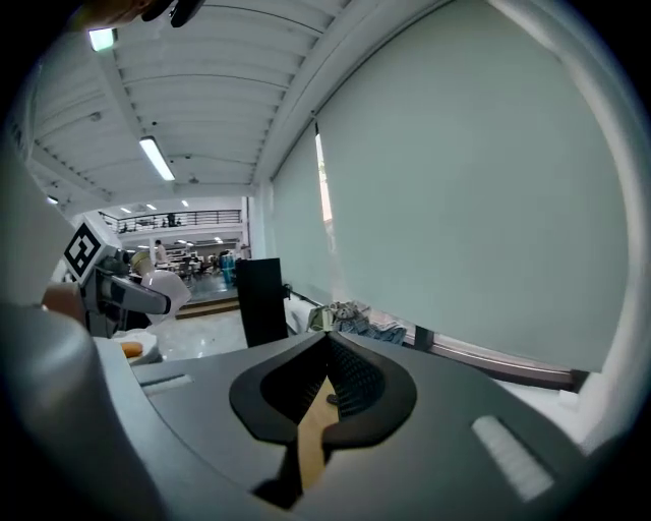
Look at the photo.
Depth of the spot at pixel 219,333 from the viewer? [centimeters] 193.3 cm
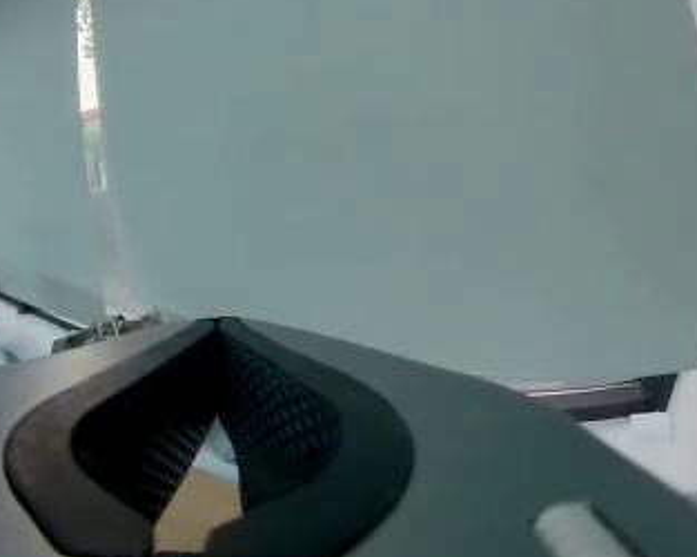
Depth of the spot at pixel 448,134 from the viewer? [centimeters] 67.4 cm
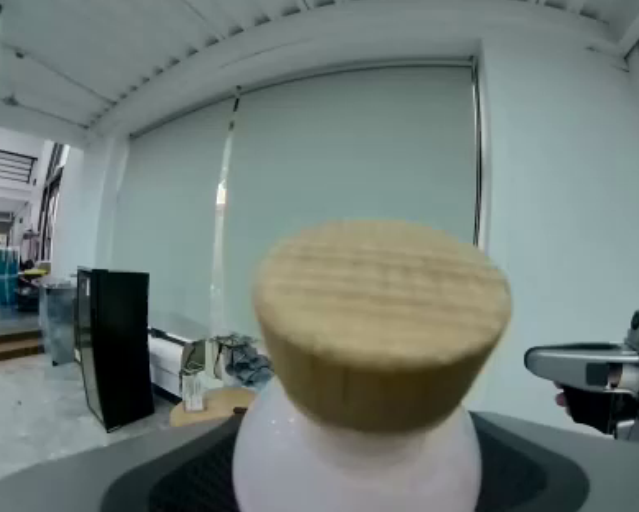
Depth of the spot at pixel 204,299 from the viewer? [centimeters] 188.0 cm
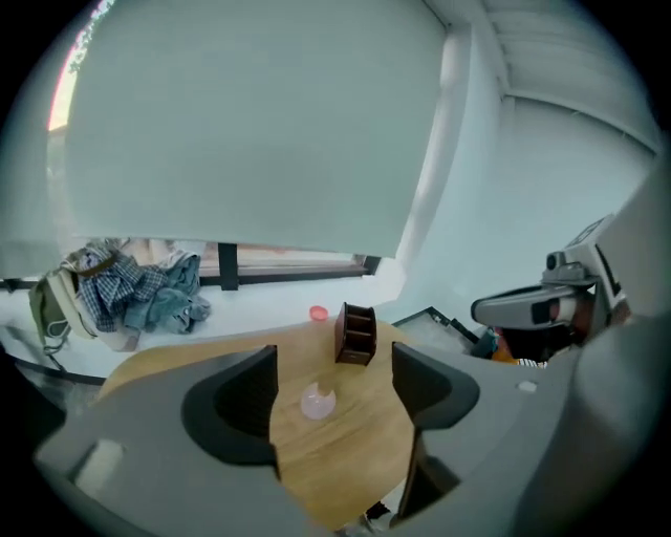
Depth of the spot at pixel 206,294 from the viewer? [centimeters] 57.4 cm
